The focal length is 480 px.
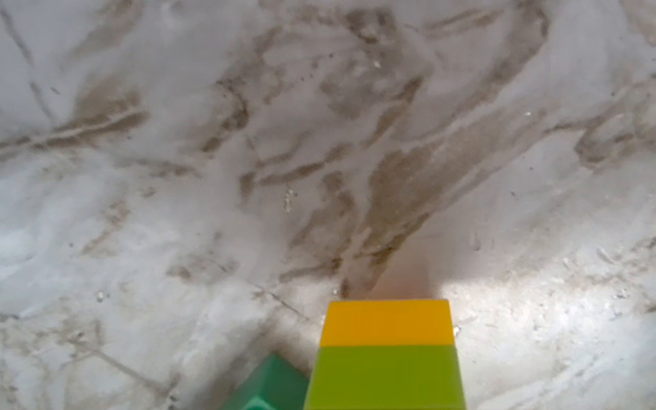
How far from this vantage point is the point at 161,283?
5.72 inches

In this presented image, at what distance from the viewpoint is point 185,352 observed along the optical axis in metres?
0.15

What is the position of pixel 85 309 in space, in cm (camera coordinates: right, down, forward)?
(-7.0, 2.9, 15.2)

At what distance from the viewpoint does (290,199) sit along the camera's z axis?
13.1cm

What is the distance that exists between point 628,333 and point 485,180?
2.40 inches

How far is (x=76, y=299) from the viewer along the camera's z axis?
0.15m

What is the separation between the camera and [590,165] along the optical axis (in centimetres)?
11.5

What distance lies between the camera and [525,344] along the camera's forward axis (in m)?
0.13

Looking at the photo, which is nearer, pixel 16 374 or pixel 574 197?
pixel 574 197

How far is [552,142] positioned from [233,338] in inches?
4.07

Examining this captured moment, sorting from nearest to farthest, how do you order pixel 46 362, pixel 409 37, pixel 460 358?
pixel 409 37 → pixel 460 358 → pixel 46 362

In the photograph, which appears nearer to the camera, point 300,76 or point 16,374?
point 300,76

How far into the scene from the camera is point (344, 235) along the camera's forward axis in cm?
13.2

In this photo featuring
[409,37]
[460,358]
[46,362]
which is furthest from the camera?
[46,362]

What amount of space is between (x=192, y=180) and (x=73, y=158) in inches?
1.23

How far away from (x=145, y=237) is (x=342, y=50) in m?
0.07

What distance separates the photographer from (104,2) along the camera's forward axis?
12.3 centimetres

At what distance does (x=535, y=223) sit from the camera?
12.2 cm

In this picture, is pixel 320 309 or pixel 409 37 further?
pixel 320 309

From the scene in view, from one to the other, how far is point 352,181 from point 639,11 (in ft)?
0.25

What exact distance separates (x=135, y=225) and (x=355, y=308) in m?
0.07

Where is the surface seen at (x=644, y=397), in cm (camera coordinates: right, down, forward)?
(9.6, 5.5, 13.3)

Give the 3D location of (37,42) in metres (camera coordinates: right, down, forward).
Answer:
(-0.068, -0.036, 0.128)
